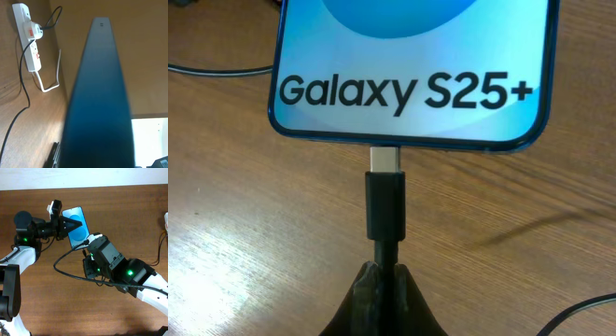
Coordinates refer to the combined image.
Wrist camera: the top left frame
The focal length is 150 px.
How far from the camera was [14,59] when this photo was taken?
0.449m

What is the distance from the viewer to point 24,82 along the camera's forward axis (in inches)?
19.01

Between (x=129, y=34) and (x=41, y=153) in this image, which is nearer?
(x=41, y=153)

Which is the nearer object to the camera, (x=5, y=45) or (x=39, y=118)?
(x=5, y=45)

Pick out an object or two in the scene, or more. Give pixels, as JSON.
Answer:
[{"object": "phone", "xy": [98, 93]}]

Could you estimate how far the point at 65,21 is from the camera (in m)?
0.835

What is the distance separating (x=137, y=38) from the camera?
31.00 inches

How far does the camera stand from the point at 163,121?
2.951 metres

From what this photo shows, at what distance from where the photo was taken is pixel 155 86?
0.852 meters

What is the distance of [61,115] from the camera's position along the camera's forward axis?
81.5 cm

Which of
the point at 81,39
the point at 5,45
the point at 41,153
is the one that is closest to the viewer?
the point at 5,45

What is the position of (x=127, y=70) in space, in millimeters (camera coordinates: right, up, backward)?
(248, 76, -847)

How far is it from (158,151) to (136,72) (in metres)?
3.130

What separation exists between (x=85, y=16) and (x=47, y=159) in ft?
2.272

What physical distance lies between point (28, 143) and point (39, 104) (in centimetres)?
14.6

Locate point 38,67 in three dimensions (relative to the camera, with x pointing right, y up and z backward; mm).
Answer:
(-155, 57, -537)

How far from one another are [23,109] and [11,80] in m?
0.095

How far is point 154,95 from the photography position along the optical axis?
2.848 ft
